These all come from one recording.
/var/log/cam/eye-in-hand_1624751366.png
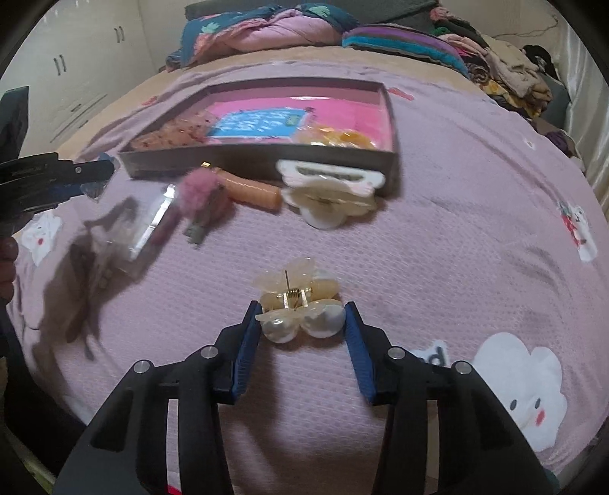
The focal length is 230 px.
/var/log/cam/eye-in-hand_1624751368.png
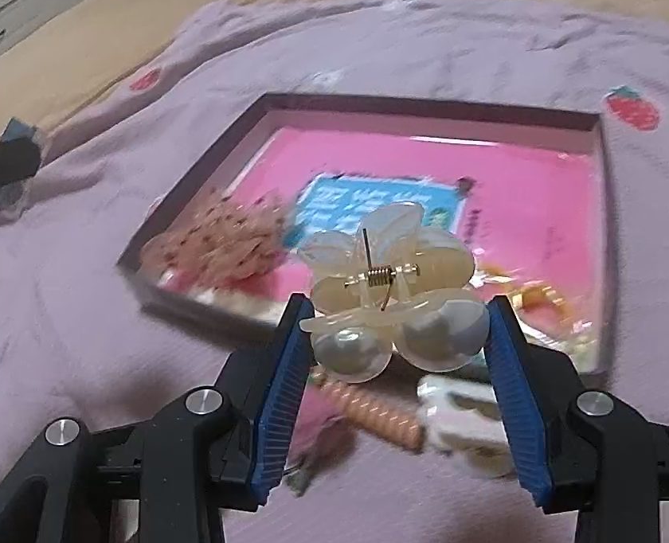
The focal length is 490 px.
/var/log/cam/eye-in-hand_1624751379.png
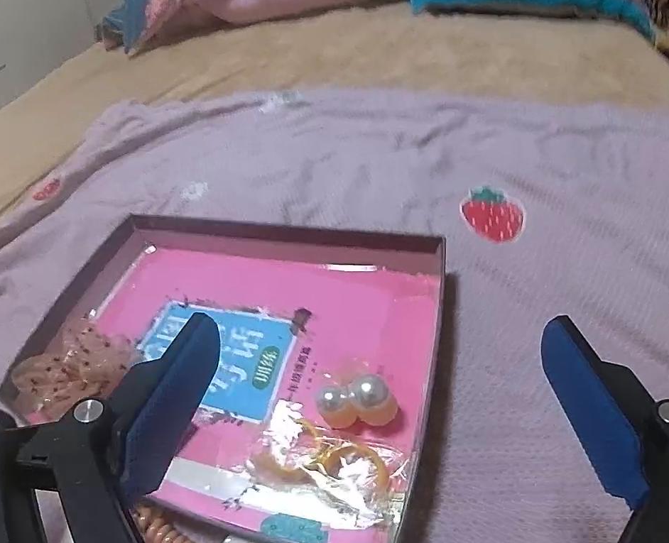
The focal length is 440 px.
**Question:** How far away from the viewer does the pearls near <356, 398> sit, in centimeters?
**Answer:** Roughly 23.6 centimetres.

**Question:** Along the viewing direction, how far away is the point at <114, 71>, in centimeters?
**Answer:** Roughly 103.7 centimetres.

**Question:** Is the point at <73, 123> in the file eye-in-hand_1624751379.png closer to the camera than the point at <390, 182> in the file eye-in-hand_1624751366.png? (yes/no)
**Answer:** No.

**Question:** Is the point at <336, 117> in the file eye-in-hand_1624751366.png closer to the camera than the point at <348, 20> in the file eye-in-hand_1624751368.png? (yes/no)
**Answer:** Yes.

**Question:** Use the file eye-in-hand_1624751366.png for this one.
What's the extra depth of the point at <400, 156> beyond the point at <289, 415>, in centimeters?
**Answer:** Roughly 10.5 centimetres.

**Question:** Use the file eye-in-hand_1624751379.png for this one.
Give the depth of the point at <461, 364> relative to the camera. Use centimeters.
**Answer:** Roughly 26.9 centimetres.

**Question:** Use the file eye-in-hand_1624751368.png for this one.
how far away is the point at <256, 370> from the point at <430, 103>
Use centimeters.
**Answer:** Roughly 33.7 centimetres.

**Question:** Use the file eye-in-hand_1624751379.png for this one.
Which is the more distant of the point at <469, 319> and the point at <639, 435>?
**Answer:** The point at <469, 319>.

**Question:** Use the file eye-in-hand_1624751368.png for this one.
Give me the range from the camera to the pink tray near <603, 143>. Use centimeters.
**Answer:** Roughly 30.5 centimetres.

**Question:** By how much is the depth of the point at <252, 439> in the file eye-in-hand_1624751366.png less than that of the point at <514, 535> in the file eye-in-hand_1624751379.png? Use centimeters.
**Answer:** 9.8 centimetres.

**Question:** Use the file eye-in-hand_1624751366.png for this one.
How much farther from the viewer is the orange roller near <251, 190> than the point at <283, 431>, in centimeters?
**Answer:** Roughly 7.4 centimetres.

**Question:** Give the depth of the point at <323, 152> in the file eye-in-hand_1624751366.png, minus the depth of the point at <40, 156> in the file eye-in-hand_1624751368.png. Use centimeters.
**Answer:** -3.8 centimetres.

